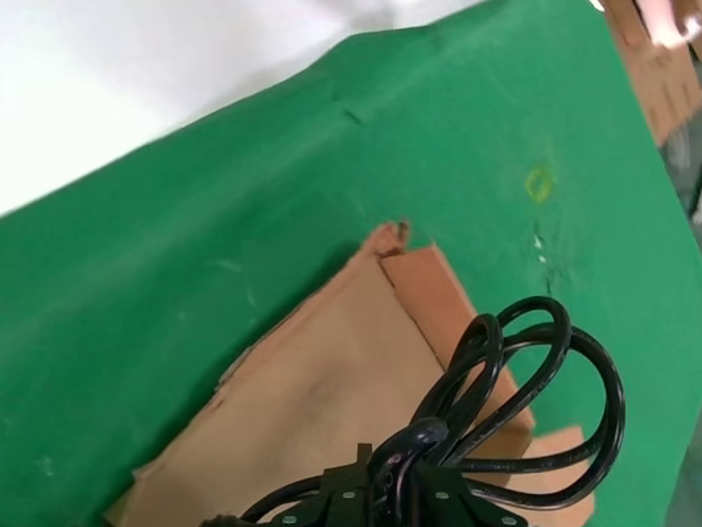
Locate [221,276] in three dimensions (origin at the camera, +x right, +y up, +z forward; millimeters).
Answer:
(-79, -8, 315)

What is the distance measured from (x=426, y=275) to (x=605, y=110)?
43.3cm

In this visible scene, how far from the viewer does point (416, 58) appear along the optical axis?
0.396m

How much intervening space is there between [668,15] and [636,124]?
109.3 cm

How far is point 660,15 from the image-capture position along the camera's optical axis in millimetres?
1496

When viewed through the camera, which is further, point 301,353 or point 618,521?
point 618,521

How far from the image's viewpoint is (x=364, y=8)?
0.429 metres

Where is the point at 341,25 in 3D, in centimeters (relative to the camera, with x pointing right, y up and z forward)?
(-0.8, 18.8, 41.1)

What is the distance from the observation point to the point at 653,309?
0.667 metres

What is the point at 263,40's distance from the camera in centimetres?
36.6

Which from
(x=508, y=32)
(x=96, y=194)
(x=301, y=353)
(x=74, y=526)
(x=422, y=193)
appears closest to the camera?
(x=74, y=526)

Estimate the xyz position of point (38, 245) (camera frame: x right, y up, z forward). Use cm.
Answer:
(-15.9, 0.9, 26.2)

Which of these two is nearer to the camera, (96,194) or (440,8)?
(96,194)

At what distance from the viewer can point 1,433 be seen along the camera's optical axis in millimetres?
238

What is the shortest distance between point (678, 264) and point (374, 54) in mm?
583

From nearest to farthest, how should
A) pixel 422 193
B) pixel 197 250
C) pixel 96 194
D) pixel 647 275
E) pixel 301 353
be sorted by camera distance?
1. pixel 96 194
2. pixel 197 250
3. pixel 301 353
4. pixel 422 193
5. pixel 647 275

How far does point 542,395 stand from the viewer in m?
0.500

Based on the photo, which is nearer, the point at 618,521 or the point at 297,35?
the point at 297,35

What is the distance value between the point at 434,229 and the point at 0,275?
306 mm

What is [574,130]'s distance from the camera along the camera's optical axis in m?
0.595

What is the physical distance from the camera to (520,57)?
0.546m

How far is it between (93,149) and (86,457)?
16.5 cm

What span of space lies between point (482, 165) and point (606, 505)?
0.387 meters
